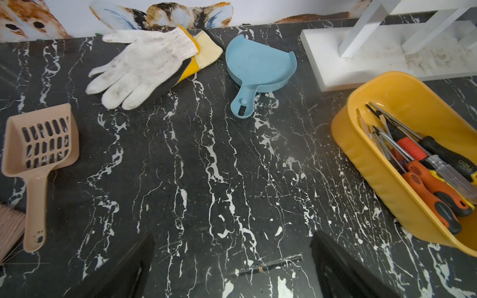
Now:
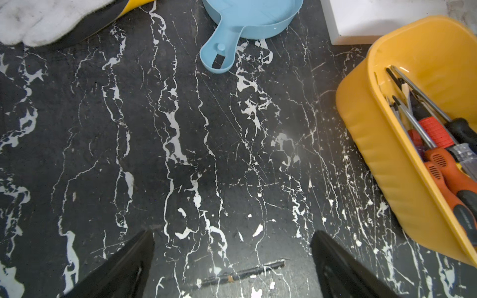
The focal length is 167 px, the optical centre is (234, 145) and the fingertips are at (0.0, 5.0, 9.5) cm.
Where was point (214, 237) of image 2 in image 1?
[246, 237]
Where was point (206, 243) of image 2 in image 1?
[240, 241]
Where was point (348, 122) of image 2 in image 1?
[344, 147]
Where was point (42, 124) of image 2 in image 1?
[126, 158]
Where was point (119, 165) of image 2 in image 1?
[176, 184]
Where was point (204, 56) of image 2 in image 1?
[232, 108]
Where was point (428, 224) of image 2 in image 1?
[418, 221]
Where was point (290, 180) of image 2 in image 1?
[300, 191]
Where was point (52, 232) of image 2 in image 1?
[133, 233]
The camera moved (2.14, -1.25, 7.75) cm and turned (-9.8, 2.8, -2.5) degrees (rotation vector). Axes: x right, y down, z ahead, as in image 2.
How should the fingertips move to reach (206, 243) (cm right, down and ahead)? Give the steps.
Match in image 1: (240, 241)
Lens distortion: small
Corrected for the turn = (240, 241) rotated by (9.8, -2.8, 2.5) degrees = (228, 206)
Disparity in y = 206 - 243 = -37 px
Pixels from centre = 206 - 145 = 61 px
Depth = (focal length × move down - pixels from centre × move ahead) / disparity = (167 × (-1.25) - 61 × 7.75) / (-37) = (-208.75 - 472.75) / (-37) = -681.5 / (-37) = 18.4 cm
Right of the camera ≈ -3.1 cm
Down from the camera ≈ 10.1 cm
Offset = (right, down, depth) - fingertips = (-3.1, 10.1, 18.4) - (0.0, 5.0, 9.5) = (-3.1, 5.1, 8.9) cm
Would the fingertips close on that exact spot? no
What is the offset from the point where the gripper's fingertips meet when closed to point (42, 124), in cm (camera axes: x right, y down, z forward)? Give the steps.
Match in image 1: (126, 158)
Lens distortion: small
Corrected for the turn = (126, 158) rotated by (9.8, -2.8, 2.5) degrees = (114, 124)
Disparity in x = 114 - 42 = 72 px
Pixels from centre = 114 - 234 = -120 px
Depth = (focal length × move right - pixels from centre × move ahead) / disparity = (167 × 2.14 - (-120) × 7.75) / 72 = (357.38 - (-930)) / 72 = 1287.38 / 72 = 17.9 cm
Right of the camera ≈ -20.7 cm
Down from the camera ≈ -2.1 cm
Offset = (right, down, depth) - fingertips = (-20.7, -2.1, 17.9) - (0.0, 5.0, 9.5) = (-20.7, -7.1, 8.4) cm
Would the fingertips close on that exact spot? no
